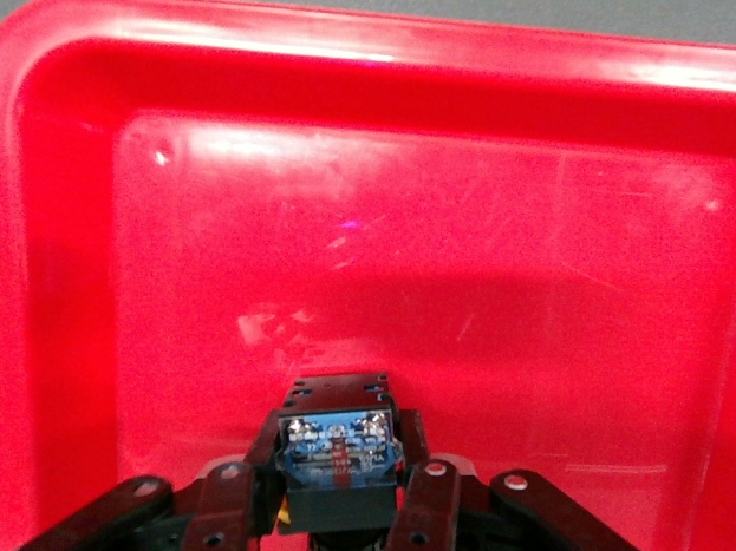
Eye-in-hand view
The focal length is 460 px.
For this image, determine the depth of pixel <432, 262>. (Unit: cm) Digits only.
Answer:
15.5
Not the pixel distance, the real one: how far is pixel <417, 182> from pixel <432, 262>? (Unit: cm) Digits only.
Answer:
2.7
Give me the depth of pixel <427, 269>. (Unit: cm) Digits only.
Answer:
15.6
Would pixel <43, 87> be more than 30 cm from the camera in this shot? Write 1 for yes and 0 for no.
Answer:
0
i need the depth for pixel <355, 135>
(Unit: cm) Digits only.
Answer:
14.9
Can you tell how far pixel <357, 387> is from the camera? (Unit: cm) Digits only.
Answer:
14.9
camera to pixel <679, 12> distance pls
(Unit: cm) Digits only.
Answer:
14.3
